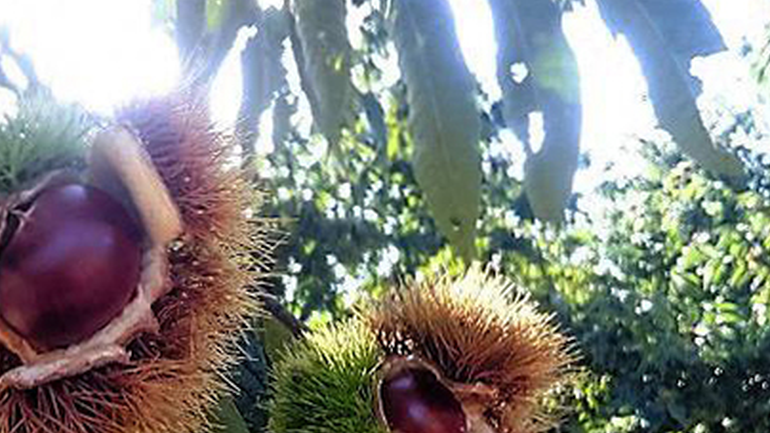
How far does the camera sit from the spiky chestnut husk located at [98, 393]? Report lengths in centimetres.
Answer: About 39.3 cm
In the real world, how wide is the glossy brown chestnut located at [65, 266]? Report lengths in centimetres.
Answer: About 3.0 cm
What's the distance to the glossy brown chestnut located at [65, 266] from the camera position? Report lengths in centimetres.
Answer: About 38.4 cm
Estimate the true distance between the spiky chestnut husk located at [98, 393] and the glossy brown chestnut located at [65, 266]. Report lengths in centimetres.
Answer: About 3.0 cm
